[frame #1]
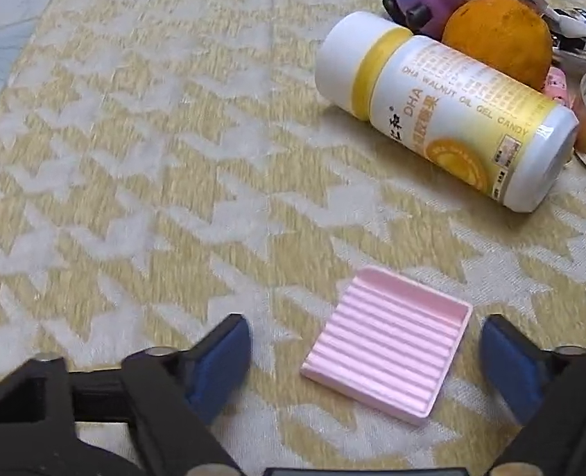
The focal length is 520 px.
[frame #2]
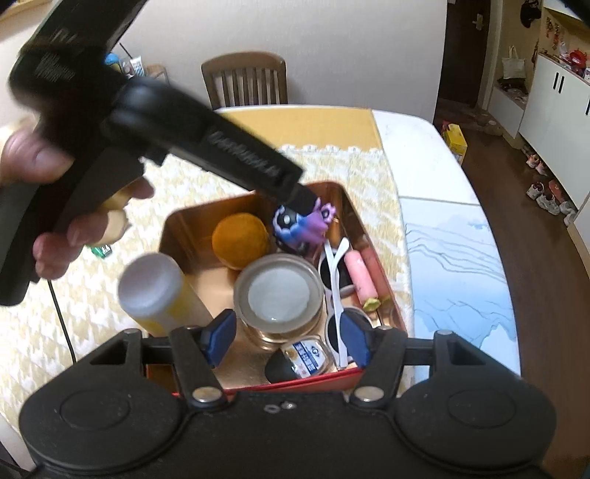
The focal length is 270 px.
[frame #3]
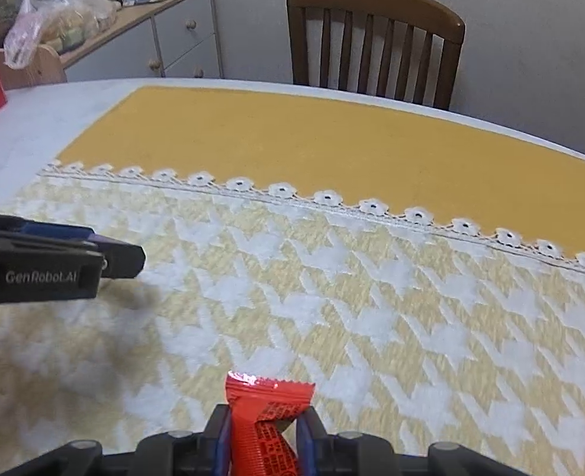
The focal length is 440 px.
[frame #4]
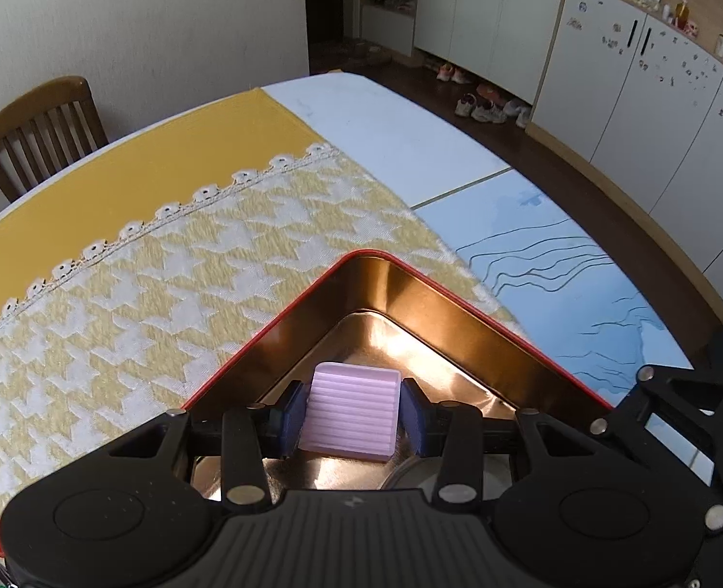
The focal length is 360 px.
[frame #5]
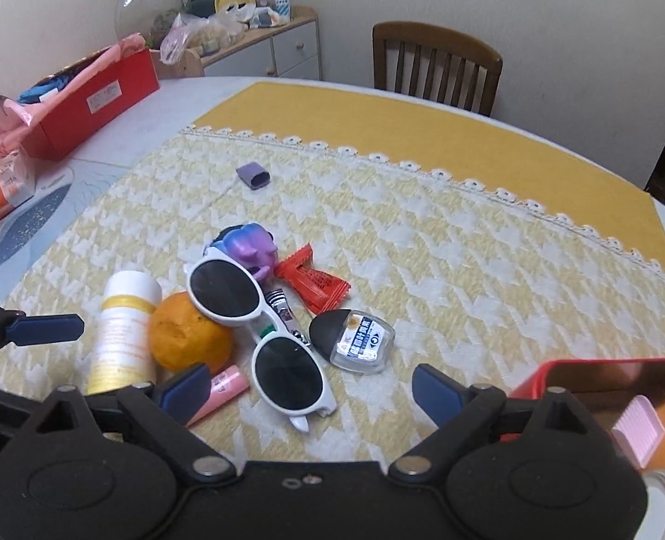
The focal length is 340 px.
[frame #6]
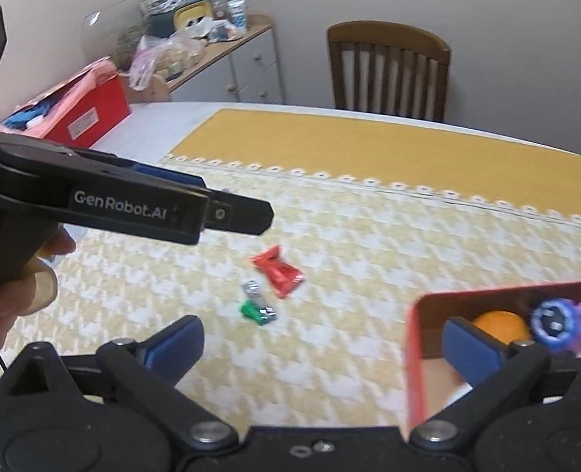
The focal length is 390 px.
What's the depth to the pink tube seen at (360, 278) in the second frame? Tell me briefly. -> It's 23.3 centimeters away.
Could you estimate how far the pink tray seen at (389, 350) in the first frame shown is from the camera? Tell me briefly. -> That's 16.0 centimeters.
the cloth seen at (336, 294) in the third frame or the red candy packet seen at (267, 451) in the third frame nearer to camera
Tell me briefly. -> Pretty sure it's the red candy packet.
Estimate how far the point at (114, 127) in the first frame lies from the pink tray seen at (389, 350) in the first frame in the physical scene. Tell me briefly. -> Straight line: 16.5 centimeters.
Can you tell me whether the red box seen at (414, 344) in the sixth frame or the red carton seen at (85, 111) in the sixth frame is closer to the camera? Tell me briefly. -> Looks like the red box.
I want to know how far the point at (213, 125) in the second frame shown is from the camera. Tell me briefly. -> It's about 8.6 centimeters away.
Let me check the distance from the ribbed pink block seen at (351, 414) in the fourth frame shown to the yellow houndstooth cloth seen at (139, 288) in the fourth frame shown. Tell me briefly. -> The distance is about 17.3 centimeters.
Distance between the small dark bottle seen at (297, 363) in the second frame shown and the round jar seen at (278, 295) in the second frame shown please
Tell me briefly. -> The distance is about 6.0 centimeters.
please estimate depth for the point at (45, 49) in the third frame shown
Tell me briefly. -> Its depth is about 56.0 centimeters.
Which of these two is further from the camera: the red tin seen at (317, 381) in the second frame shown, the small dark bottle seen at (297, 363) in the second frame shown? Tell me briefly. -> The small dark bottle.
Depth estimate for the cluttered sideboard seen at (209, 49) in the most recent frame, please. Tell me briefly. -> It's about 103.9 centimeters away.
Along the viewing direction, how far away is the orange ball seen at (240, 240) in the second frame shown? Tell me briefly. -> Approximately 23.8 centimeters.
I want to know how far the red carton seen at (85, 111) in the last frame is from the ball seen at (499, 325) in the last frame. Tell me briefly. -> I'd say 80.4 centimeters.
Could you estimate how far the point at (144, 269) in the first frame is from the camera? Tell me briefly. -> It's roughly 18.8 centimeters from the lens.
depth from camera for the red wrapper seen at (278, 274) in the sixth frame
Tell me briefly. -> The red wrapper seen at (278, 274) in the sixth frame sits about 38.6 centimeters away.
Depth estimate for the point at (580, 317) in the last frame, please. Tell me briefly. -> About 24.2 centimeters.
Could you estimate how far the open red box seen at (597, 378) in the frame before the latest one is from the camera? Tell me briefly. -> It's 15.0 centimeters away.
